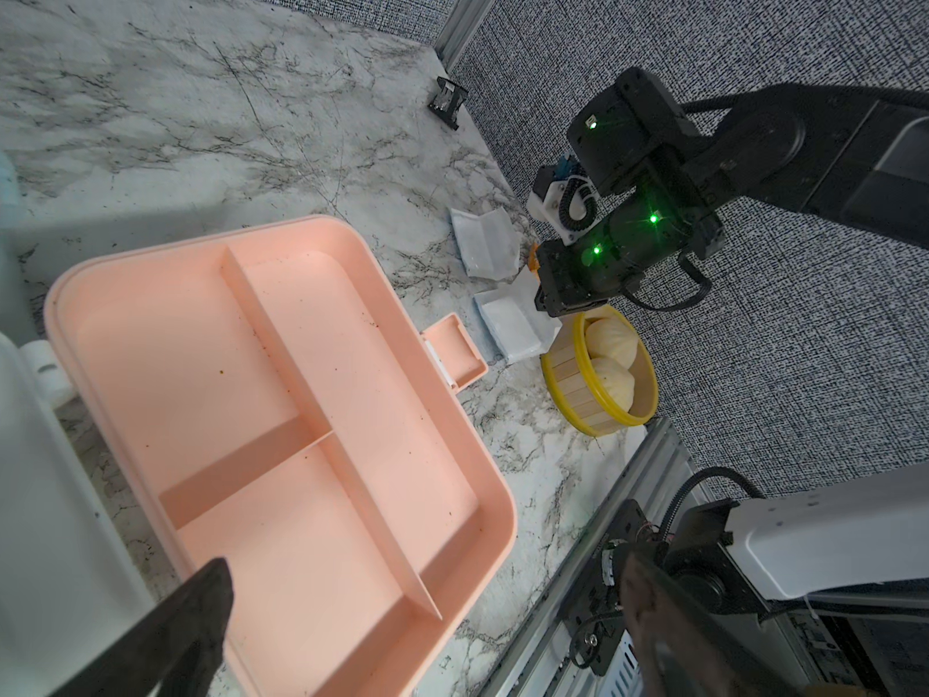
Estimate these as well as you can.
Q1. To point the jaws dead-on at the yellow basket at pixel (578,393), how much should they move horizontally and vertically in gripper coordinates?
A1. 19.6 cm right; 16.6 cm down

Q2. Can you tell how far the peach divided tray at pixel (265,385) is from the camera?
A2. 19.6 cm

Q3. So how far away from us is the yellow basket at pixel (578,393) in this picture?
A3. 47.6 cm

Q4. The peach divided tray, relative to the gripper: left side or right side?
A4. left

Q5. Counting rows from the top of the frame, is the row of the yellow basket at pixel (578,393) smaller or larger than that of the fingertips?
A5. smaller

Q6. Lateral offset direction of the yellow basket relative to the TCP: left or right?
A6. right

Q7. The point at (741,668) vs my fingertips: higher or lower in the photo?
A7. lower

